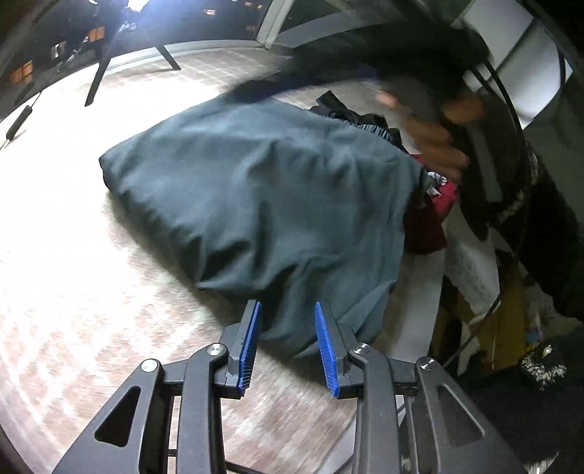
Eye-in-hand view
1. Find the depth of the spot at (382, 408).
5 centimetres.
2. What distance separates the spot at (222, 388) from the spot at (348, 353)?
5 centimetres.
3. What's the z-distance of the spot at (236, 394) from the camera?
6 centimetres.
